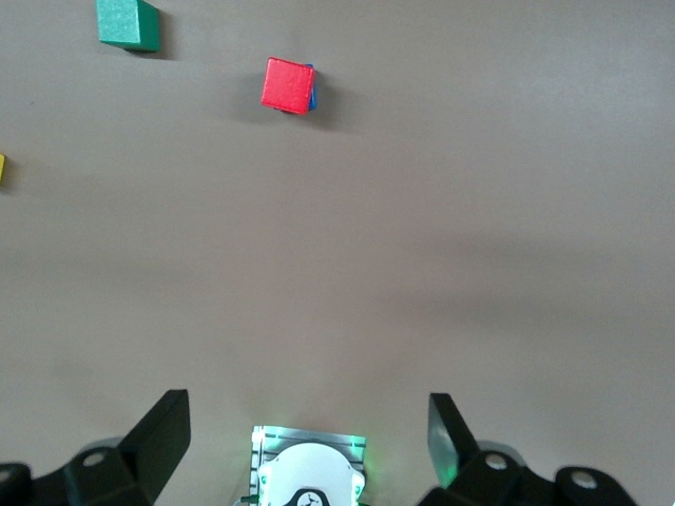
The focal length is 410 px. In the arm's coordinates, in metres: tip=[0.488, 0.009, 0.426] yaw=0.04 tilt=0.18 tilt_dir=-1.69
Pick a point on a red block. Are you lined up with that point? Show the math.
Red block: at (285, 83)
Going straight down, the gripper lands at: (337, 209)
Offset right in the picture ≈ -0.052 m
Offset up in the picture ≈ 0.155 m
Picture right, in the arm's axes = (cos(yaw), sin(yaw)) = (cos(0.04), sin(0.04)) = (0.999, 0.040)
Picture up, in the arm's axes = (-sin(yaw), cos(yaw)) = (-0.040, 0.999)
Move = offset right × picture right + offset up × picture up = -0.052 × (0.999, 0.040) + 0.155 × (-0.040, 0.999) = (-0.058, 0.153) m
New position = tip + move = (0.488, 0.009) + (-0.058, 0.153) = (0.430, 0.162) m
Distance to move = √((-0.058)² + 0.153²) = 0.164 m
Lined up (within 0.02 m)? 0.164 ≥ 0.02, so no
